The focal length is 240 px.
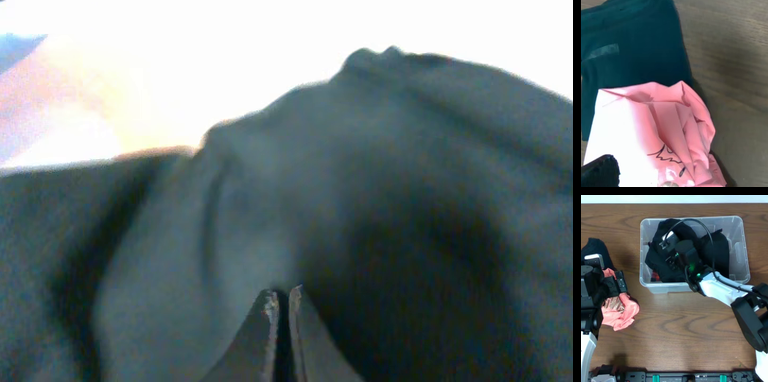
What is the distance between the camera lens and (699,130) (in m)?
0.25

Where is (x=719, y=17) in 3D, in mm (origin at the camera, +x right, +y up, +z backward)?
(66, 112, -340)

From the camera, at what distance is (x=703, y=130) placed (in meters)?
0.25

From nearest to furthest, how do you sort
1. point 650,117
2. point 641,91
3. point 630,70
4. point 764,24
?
point 650,117, point 641,91, point 630,70, point 764,24

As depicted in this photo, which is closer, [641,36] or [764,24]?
[641,36]

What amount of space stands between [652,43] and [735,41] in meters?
0.11

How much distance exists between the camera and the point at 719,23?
0.34 metres

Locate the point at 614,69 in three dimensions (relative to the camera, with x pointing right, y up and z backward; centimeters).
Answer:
(-6.4, 2.7, -28.3)

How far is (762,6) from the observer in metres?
0.34

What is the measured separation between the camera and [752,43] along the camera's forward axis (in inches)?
12.67

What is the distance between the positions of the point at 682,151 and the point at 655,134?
0.103 ft

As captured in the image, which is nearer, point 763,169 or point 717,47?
point 763,169

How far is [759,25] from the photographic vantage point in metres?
0.33

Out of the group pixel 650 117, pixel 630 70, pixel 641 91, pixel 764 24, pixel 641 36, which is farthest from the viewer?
pixel 764 24

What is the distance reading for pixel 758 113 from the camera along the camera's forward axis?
28.7cm

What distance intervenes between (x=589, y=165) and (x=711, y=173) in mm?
166

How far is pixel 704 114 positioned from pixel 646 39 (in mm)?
121

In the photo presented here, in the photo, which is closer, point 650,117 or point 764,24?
point 650,117

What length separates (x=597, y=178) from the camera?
0.09 meters

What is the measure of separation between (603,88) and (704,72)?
0.12 meters

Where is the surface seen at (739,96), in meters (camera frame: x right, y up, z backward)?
(0.082, -0.004, -0.297)

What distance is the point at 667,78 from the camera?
0.948ft

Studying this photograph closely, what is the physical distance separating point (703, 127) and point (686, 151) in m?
0.03
